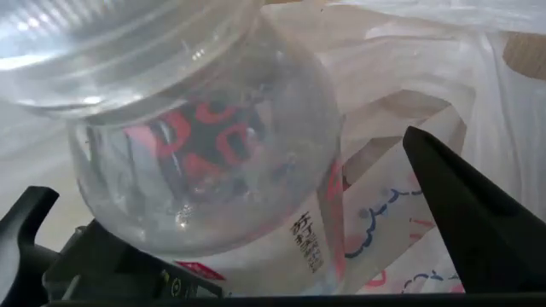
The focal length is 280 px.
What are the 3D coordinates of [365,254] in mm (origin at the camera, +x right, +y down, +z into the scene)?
(62, 68, 183)

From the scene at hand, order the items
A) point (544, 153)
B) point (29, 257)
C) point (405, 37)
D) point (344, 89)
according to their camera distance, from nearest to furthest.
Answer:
point (29, 257) → point (544, 153) → point (405, 37) → point (344, 89)

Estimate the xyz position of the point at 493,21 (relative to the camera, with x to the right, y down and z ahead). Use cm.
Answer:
(11.3, -6.6, 14.1)

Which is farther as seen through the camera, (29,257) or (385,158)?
(385,158)

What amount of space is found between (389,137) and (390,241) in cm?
8.5

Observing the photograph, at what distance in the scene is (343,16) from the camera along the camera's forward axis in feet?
0.548

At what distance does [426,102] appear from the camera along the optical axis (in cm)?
21.9

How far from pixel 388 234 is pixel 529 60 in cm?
12.5

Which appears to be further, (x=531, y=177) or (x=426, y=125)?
(x=426, y=125)

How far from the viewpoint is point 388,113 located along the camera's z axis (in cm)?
23.3

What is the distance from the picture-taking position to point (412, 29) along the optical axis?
16.7 centimetres

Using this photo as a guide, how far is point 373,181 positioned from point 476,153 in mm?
68

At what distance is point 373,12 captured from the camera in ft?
0.548

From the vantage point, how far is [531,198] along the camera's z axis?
5.48 inches

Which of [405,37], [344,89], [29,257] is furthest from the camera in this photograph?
[344,89]

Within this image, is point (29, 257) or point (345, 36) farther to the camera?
point (345, 36)

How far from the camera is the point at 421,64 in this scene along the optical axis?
18.7 centimetres

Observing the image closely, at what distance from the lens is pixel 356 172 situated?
0.218 m

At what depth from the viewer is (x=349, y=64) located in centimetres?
18.9

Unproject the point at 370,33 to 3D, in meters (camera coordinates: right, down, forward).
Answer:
(0.061, -0.073, 0.172)

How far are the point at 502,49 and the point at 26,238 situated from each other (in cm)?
21.9

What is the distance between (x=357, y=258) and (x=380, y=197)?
49 mm

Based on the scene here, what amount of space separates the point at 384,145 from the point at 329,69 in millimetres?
83
